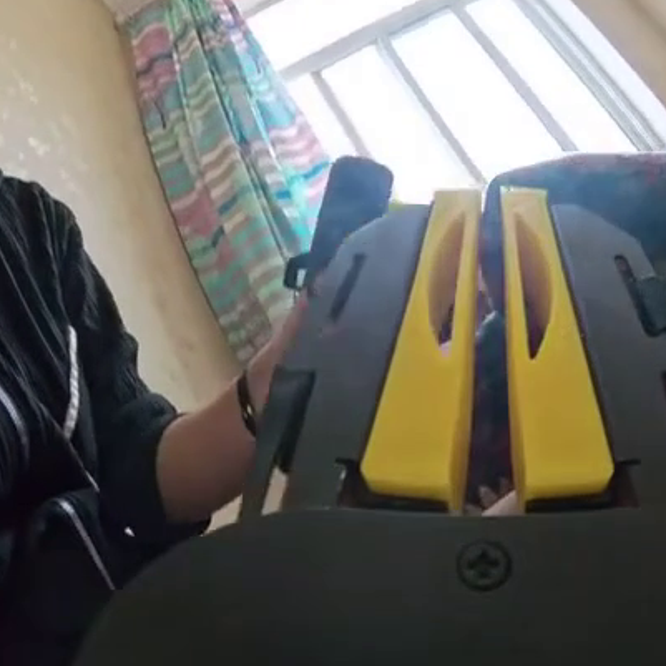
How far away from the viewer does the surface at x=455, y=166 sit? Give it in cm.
203.3 cm.

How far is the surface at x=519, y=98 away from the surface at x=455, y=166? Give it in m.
0.504 m.

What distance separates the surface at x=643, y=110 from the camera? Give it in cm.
169.3 cm.

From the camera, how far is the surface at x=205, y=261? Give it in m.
2.054 m.

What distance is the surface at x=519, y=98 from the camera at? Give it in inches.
77.3 in.

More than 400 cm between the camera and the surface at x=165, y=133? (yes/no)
No.

